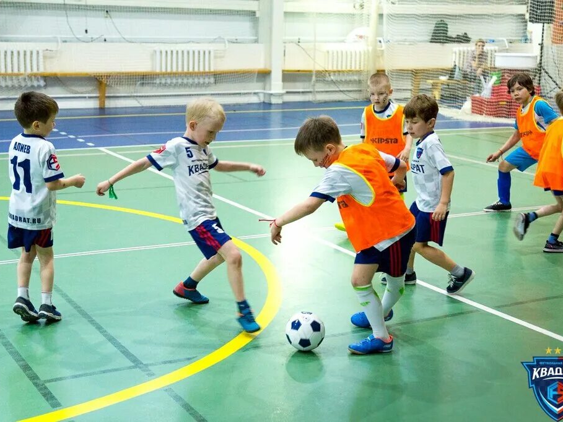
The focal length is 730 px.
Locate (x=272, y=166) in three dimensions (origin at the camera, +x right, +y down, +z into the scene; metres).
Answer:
(-0.14, -0.68, 11.30)

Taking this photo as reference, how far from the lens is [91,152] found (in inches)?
485

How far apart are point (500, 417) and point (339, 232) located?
403 cm

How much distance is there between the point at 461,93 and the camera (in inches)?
840

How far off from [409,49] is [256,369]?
1959 cm

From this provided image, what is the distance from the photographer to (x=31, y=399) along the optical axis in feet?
13.0

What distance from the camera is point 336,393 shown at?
4.11 m

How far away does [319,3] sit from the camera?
21724 millimetres

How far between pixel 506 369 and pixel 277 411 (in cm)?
149

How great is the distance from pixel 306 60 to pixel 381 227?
1792cm

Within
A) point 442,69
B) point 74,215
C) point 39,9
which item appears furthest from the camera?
point 442,69

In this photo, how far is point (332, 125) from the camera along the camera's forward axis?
4.39 m

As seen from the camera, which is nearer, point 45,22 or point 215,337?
point 215,337

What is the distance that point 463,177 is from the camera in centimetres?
1080

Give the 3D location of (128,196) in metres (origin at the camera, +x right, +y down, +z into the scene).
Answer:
(-1.91, -0.18, 9.15)

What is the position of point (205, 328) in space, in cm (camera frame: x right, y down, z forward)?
(-53, 82, 509)

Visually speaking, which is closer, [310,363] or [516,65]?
[310,363]

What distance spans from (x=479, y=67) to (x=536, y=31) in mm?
4815

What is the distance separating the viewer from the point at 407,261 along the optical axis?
4.63 metres

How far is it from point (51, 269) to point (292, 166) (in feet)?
21.6

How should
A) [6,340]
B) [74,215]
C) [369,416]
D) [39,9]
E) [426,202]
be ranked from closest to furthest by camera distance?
1. [369,416]
2. [6,340]
3. [426,202]
4. [74,215]
5. [39,9]

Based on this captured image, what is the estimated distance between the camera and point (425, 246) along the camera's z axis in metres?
5.67

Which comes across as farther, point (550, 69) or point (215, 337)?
point (550, 69)
